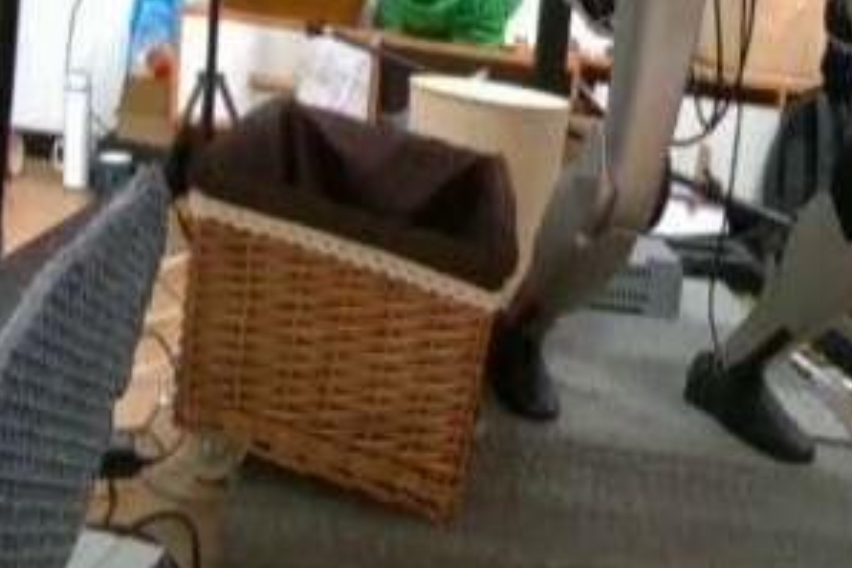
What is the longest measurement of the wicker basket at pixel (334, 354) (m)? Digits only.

0.295

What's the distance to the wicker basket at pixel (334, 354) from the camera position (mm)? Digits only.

896

